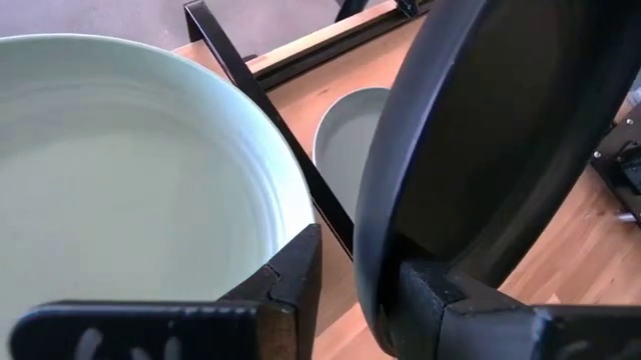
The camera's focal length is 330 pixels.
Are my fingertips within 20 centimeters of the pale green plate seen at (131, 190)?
Yes.
